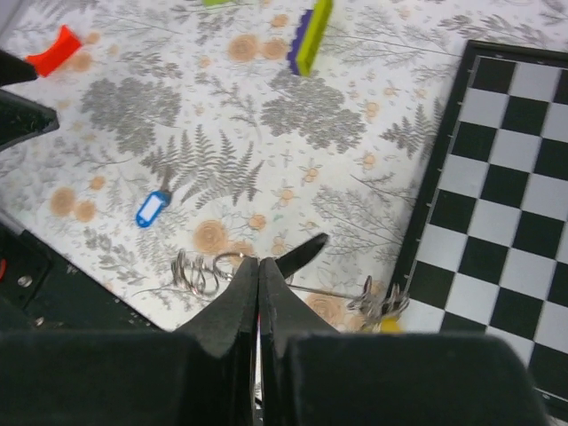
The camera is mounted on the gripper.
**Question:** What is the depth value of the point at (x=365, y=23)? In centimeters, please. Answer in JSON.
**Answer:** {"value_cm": 44.9}

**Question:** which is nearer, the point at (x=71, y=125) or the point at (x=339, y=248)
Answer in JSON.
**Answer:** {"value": "point at (x=339, y=248)"}

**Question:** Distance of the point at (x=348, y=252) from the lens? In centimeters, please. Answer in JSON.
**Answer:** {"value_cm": 39.5}

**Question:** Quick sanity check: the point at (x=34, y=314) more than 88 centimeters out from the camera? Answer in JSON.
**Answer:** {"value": false}

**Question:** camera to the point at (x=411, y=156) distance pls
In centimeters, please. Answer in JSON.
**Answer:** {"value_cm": 40.4}

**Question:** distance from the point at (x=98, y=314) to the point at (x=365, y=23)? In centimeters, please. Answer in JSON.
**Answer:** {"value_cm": 45.9}

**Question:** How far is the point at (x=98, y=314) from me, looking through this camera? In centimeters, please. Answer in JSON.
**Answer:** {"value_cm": 43.4}

